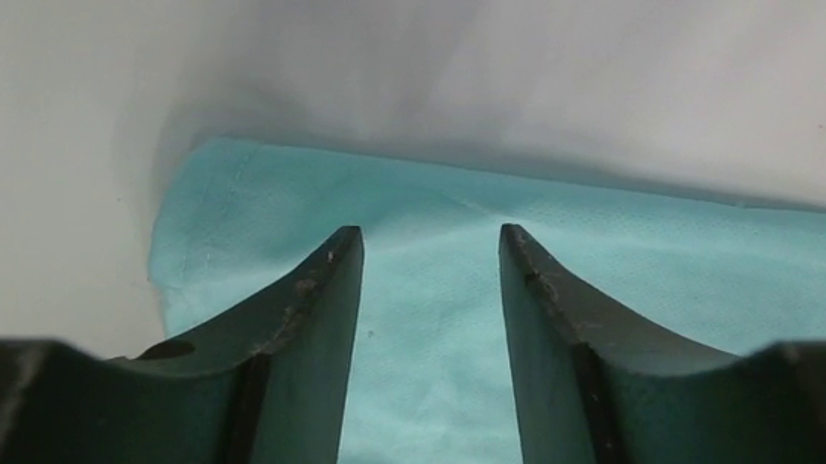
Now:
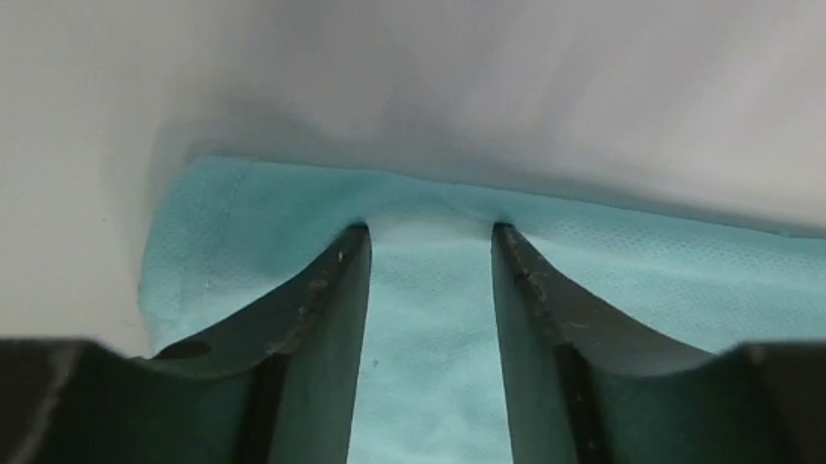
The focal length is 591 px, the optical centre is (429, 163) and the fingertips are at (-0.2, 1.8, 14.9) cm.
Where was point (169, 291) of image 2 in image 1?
[175, 260]
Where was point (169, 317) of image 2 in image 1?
[174, 284]
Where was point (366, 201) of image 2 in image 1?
[364, 179]
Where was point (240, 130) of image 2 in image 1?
[245, 115]
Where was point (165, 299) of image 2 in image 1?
[171, 267]
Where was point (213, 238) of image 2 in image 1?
[219, 213]
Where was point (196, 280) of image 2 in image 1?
[200, 251]
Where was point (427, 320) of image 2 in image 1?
[418, 290]
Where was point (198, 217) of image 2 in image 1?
[205, 194]
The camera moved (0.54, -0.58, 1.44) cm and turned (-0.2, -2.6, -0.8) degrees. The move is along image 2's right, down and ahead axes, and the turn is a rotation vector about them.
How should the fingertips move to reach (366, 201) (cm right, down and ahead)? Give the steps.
Same point in image 1: (364, 179)
Lens distortion: small
With the camera's turn undone = (364, 179) rotated by (0.2, 2.6, 0.8) degrees = (391, 176)
Disparity in x = 391 - 366 = 25 px
Pixels from centre = 391 - 429 = -38 px
Depth = (focal length × move right - pixels from centre × move ahead) / disparity = (591 × 0.54 - (-38) × 1.44) / 25 = (319.14 - (-54.72)) / 25 = 373.86 / 25 = 15.0 cm
Right of the camera = (x - centre x) × depth / focal length = (366 - 429) × 15.0 / 591 = -1.6 cm
Down from the camera = (y - centre y) × depth / focal length = (201 - 163) × 15.0 / 591 = 1.0 cm
From the fingertips = (right, down, depth) - fingertips = (-1.6, 1.0, 15.0) - (-0.2, 1.8, 14.9) = (-1.4, -0.8, 0.1) cm
Would the fingertips close on that exact spot? maybe
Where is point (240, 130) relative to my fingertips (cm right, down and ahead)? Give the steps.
Same point in image 1: (245, 115)
Lens distortion: small
With the camera's turn undone = (245, 115) rotated by (0.2, 2.6, 0.8) degrees = (275, 111)
Disparity in x = 275 - 240 = 35 px
Pixels from centre = 275 - 429 = -154 px
Depth = (focal length × move right - pixels from centre × move ahead) / disparity = (591 × 0.54 - (-154) × 1.44) / 35 = (319.14 - (-221.76)) / 35 = 540.9 / 35 = 15.5 cm
Right of the camera = (x - centre x) × depth / focal length = (240 - 429) × 15.5 / 591 = -5.0 cm
Down from the camera = (y - centre y) × depth / focal length = (130 - 163) × 15.5 / 591 = -0.9 cm
From the fingertips = (right, down, depth) - fingertips = (-5.0, -0.9, 15.5) - (-0.2, 1.8, 14.9) = (-4.8, -2.7, 0.6) cm
Would the fingertips close on that exact spot? no
